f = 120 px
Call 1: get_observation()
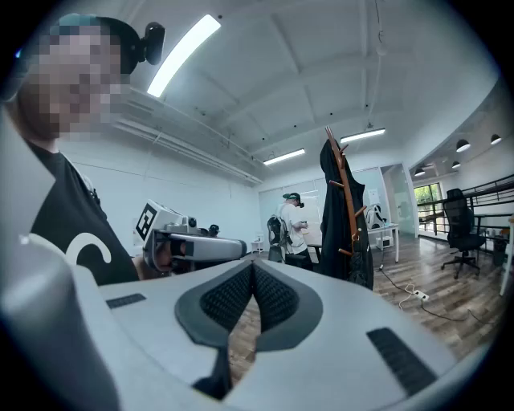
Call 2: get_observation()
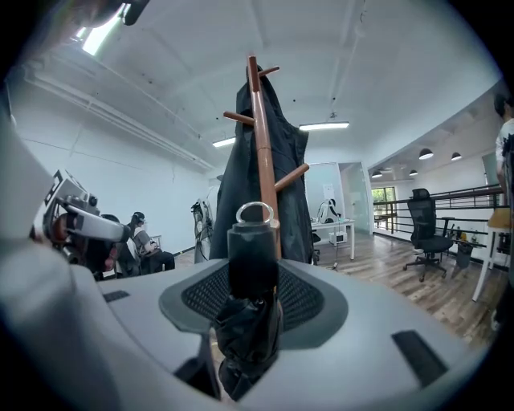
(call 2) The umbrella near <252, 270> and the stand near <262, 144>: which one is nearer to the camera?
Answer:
The umbrella
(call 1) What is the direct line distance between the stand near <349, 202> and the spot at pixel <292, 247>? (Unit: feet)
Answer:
Around 3.3 feet
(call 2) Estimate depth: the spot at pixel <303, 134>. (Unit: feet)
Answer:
Around 1.1 feet
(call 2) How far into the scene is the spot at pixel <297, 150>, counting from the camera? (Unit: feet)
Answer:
Around 1.1 feet
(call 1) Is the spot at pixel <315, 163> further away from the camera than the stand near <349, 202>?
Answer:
Yep
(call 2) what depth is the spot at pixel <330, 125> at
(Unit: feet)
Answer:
Around 7.6 feet
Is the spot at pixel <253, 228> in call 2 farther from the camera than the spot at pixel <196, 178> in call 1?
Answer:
Nope
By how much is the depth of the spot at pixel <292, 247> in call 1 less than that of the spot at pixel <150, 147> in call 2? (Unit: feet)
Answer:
2.7 feet
